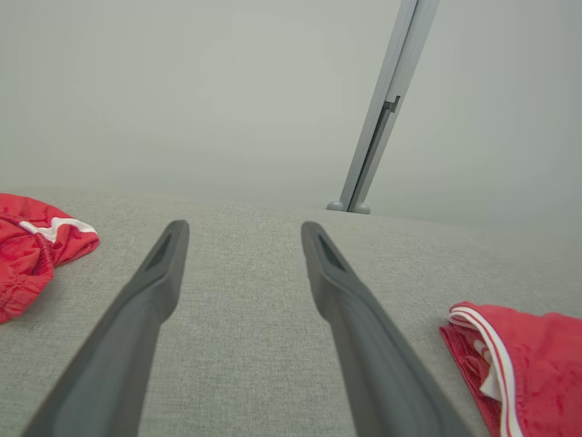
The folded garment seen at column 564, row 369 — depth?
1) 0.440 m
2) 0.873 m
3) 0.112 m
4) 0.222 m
4)
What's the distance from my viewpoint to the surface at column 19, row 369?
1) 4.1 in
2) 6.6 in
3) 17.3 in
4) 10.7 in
2)
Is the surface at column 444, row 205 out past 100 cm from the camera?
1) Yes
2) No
2)
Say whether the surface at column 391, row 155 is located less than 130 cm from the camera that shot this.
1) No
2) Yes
2)
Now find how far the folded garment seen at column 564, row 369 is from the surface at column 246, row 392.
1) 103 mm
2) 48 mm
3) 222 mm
3)
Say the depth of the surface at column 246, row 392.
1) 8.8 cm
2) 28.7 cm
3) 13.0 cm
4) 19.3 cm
4)
